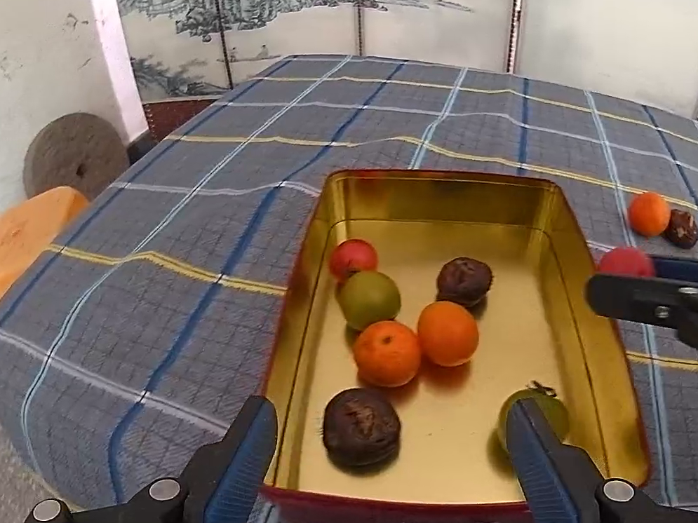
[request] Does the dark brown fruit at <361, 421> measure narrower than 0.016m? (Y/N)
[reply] N
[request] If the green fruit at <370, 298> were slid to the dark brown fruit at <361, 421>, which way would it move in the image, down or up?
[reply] down
